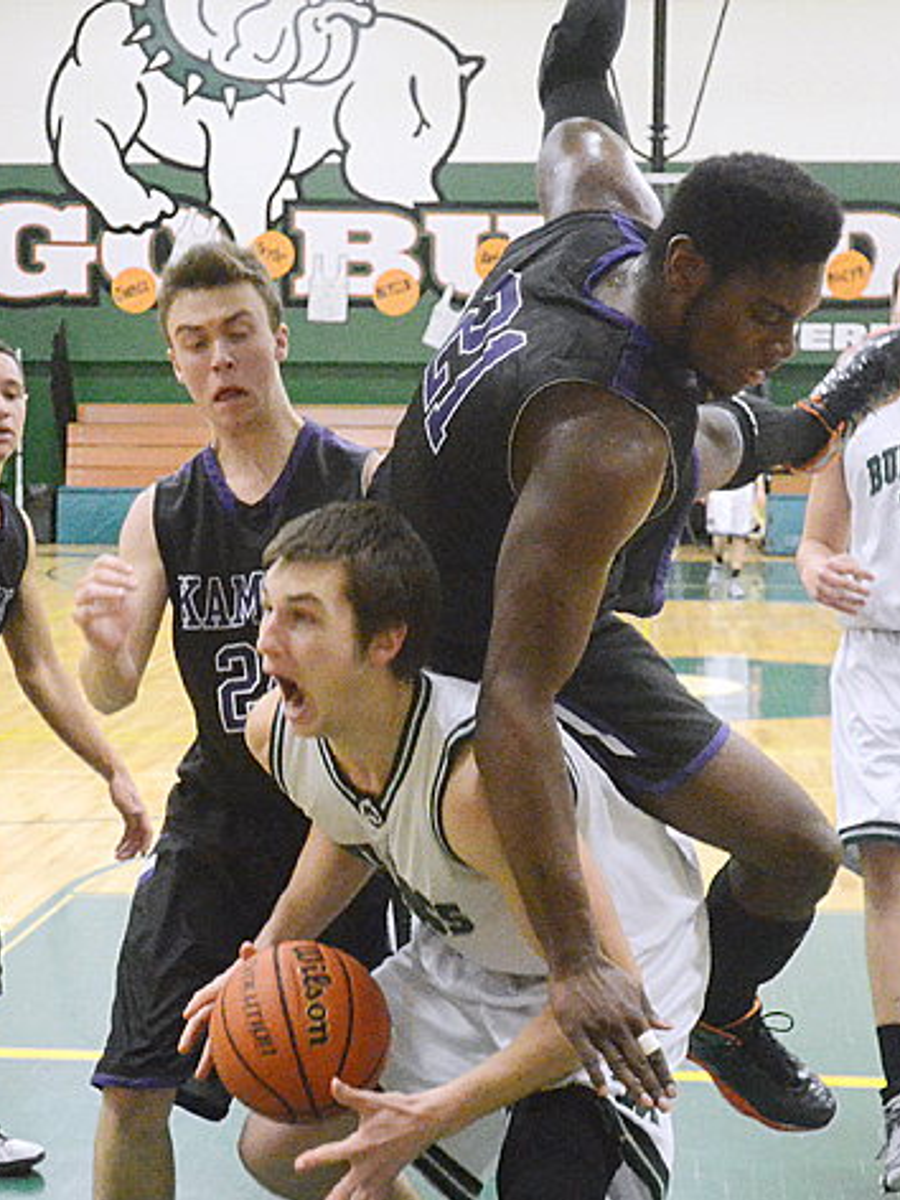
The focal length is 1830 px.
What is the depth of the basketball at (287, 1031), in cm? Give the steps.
Opposite edges: (208, 1031), (391, 1031)
Physical size: about 25.0 cm
Size in the image = 391 - 208 = 183 px
Distance = focal length * physical size / size in the image = 1830 * 25.0 / 183 = 250.0 cm
